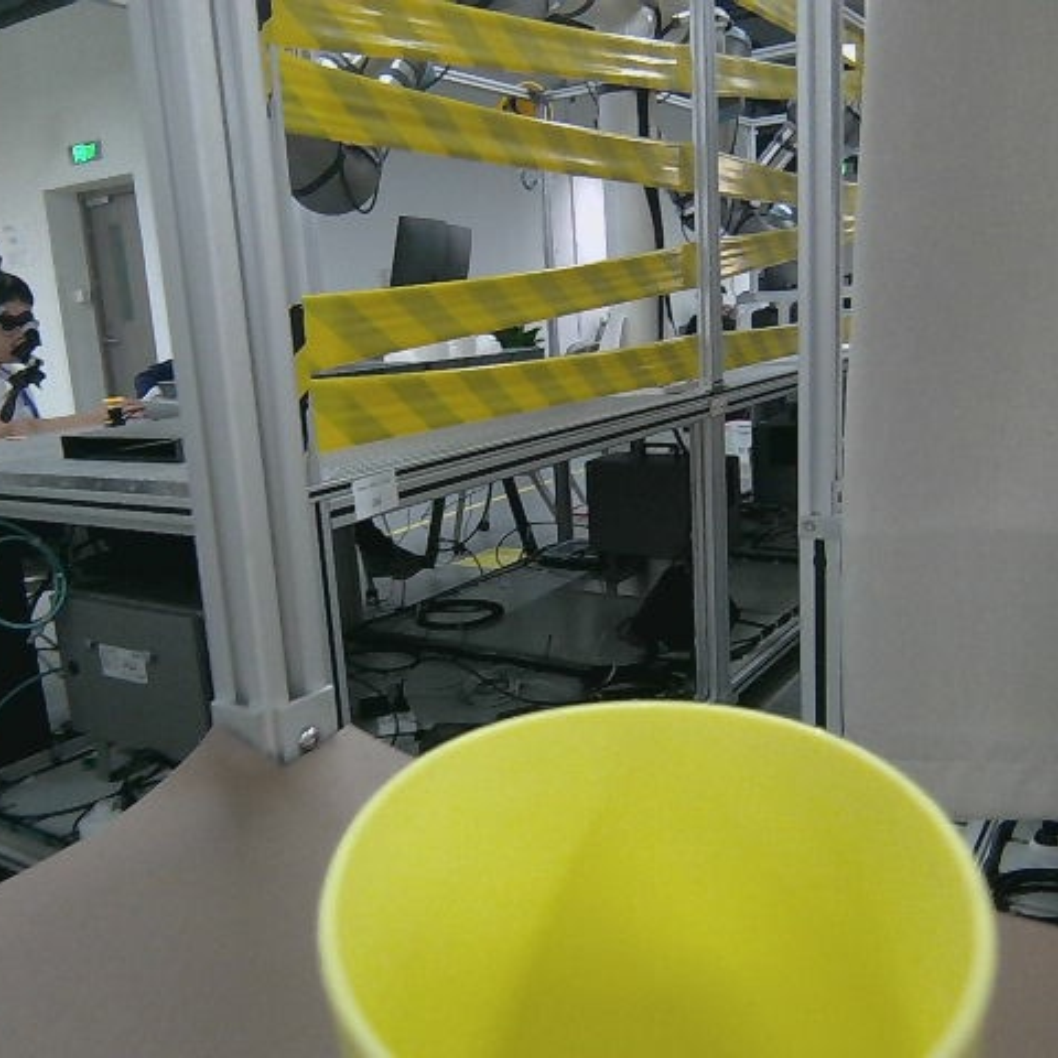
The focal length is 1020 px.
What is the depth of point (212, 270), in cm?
36.3
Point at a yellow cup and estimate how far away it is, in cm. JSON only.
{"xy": [633, 880], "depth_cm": 14.9}
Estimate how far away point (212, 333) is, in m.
0.367
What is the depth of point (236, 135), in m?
0.366
